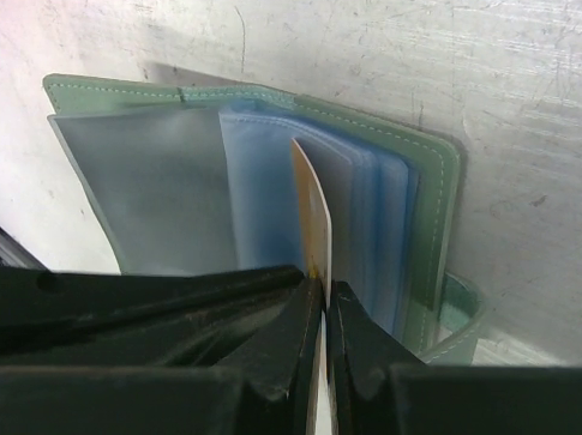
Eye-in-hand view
### How far should the end effector advance along its axis to be level with the pocket @ 259,173? No need to be exact. Answer in a sentence.
Measured along the approach axis, the fingertips are short of the pocket @ 259,173 by 5cm.

### do i go right to grab the pocket @ 259,173? Yes or no?
no

### How far does the hand need to go straight ahead to be even with the open grey-green folding card holder @ 436,183? No need to be exact. Answer in a sentence.
The approach depth from the fingertips to the open grey-green folding card holder @ 436,183 is about 1cm.

### Estimate how far the open grey-green folding card holder @ 436,183 sits to the left or right of the gripper tips. No need to be exact. Answer in a sentence.
Measured left/right from the fingertips, the open grey-green folding card holder @ 436,183 sits 3cm to the right.

